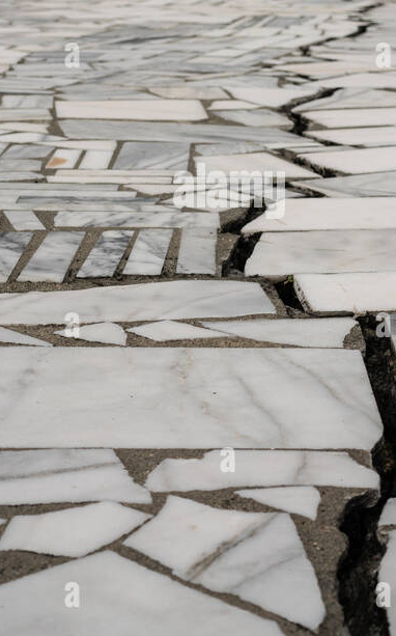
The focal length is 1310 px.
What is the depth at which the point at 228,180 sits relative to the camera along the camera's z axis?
3.73 m

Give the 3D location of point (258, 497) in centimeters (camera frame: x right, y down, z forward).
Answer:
(9, 25, 186)

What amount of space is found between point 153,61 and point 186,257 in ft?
10.3

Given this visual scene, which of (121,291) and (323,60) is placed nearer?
(121,291)

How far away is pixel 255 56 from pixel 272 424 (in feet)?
14.0

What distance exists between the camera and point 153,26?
732 cm

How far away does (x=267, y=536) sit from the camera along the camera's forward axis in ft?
5.74

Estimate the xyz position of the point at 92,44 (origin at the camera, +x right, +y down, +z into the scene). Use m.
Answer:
(-0.53, -1.39, 6.58)

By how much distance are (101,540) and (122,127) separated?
2888mm

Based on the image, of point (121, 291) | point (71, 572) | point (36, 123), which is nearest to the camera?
point (71, 572)

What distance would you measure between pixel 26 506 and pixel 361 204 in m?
1.86

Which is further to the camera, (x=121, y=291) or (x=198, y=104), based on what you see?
(x=198, y=104)

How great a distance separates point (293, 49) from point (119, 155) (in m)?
2.58

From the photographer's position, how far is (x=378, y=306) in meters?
2.65

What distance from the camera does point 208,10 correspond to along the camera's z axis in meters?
8.15

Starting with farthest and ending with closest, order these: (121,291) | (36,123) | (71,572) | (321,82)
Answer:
(321,82) → (36,123) → (121,291) → (71,572)

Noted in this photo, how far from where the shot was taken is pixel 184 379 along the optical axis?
228 centimetres

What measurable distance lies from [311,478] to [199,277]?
3.29 feet

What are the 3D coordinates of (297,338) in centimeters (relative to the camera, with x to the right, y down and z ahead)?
(19, 4, 248)

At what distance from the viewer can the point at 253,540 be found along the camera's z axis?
1743mm

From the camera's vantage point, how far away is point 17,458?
78.1 inches

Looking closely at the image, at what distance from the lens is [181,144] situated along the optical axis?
4.19m
